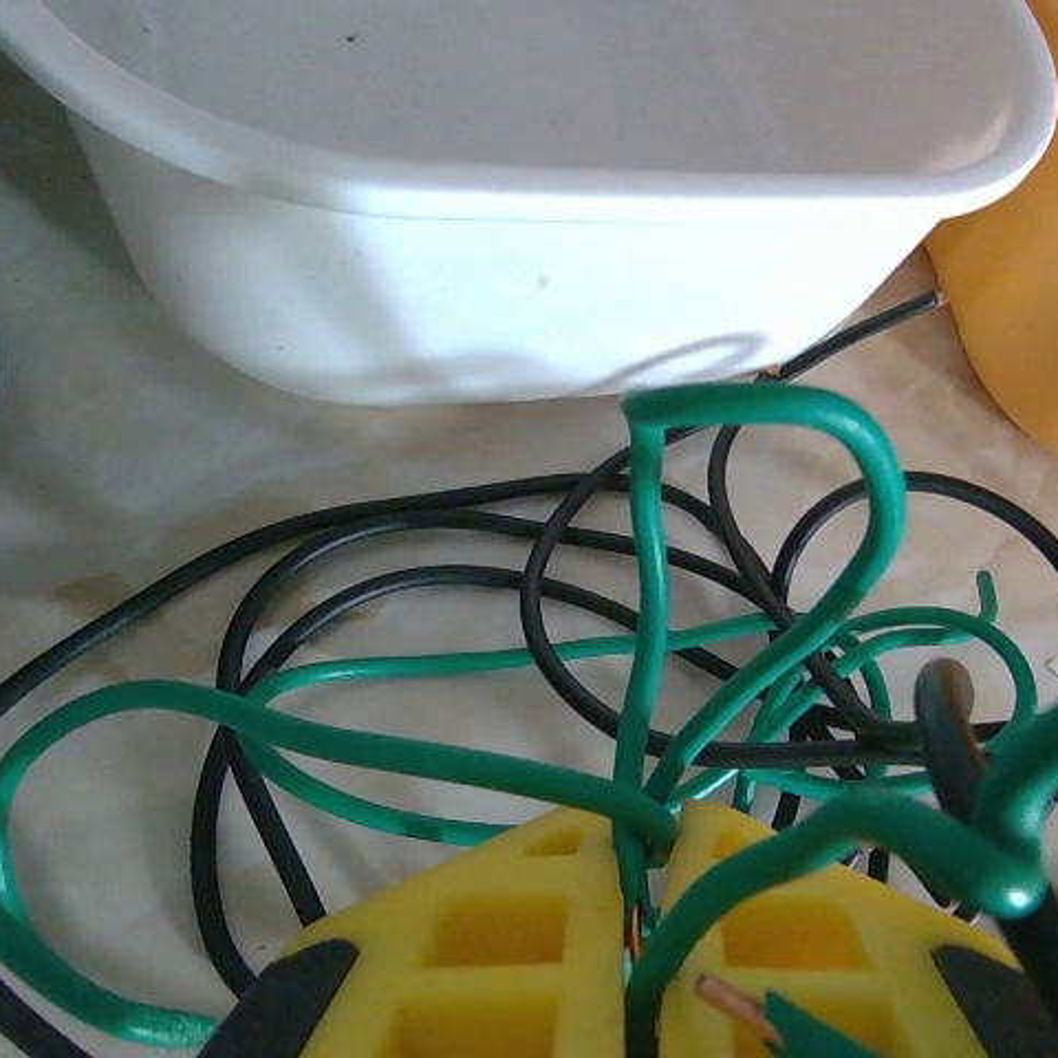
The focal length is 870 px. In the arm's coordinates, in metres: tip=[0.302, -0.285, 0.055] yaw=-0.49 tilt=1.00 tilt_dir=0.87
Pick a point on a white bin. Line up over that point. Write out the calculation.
White bin: at (565, 199)
Going straight down, the gripper lands at: (643, 852)
Error right in the image ≈ -0.018 m
Error up in the image ≈ 0.068 m
Image right, in the arm's axes = (cos(yaw), sin(yaw)) = (cos(-0.49), sin(-0.49)) = (0.882, -0.471)
Image up, in the arm's axes = (-sin(yaw), cos(yaw)) = (0.471, 0.882)
Move = error right × image right + error up × image up = -0.018 × (0.882, -0.471) + 0.068 × (0.471, 0.882) = (0.016, 0.068) m
Target = tip + move = (0.302, -0.285) + (0.016, 0.068) = (0.318, -0.217) m
Distance to move = √(0.016² + 0.068²) = 0.070 m
Lined up before moving (within 0.02 m)? 0.070 ≥ 0.02, so no
